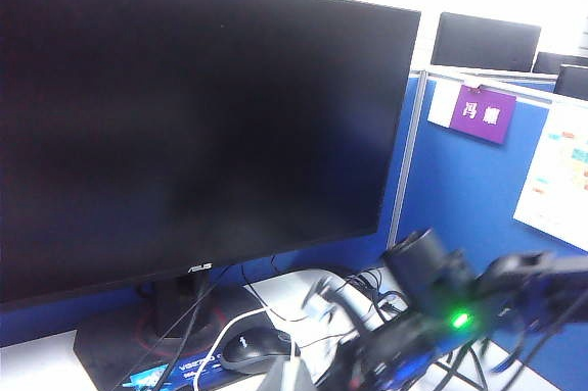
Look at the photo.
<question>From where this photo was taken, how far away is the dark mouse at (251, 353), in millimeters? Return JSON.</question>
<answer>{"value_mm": 619}</answer>
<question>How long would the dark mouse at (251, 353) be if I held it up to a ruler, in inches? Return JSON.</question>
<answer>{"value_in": 3.6}</answer>
